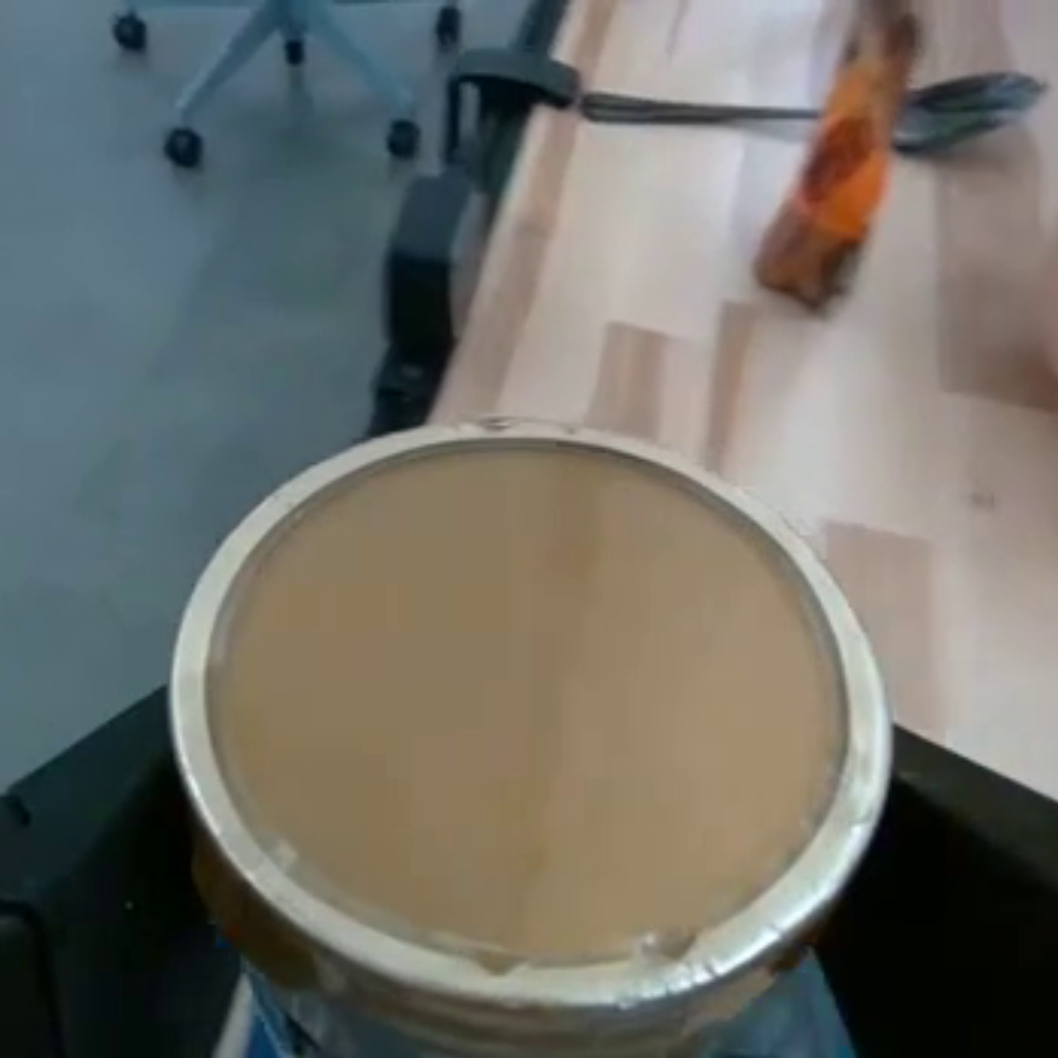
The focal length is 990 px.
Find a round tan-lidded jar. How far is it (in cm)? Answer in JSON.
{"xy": [536, 725], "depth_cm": 8.1}
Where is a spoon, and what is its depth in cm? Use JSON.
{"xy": [962, 107], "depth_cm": 44.5}
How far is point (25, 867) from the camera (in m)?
0.063
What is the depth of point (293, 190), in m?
1.731
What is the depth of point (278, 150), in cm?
178.8
